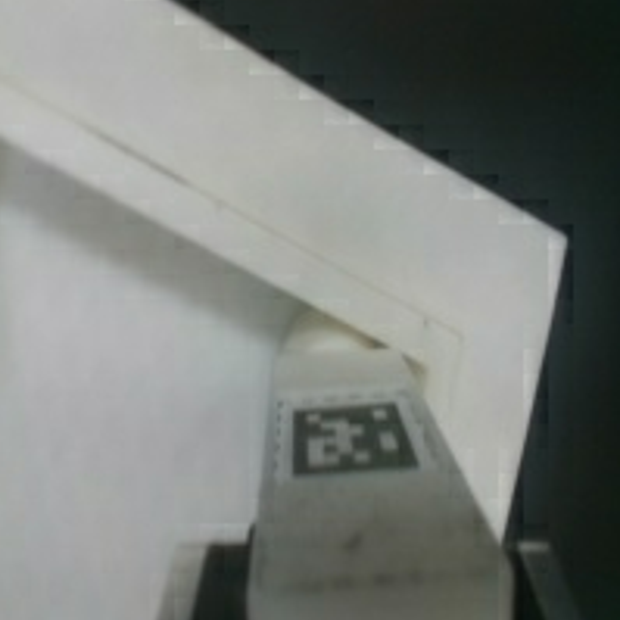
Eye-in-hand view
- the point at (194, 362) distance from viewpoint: 146 mm
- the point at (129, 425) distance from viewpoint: 148 mm
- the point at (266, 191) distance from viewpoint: 114 mm
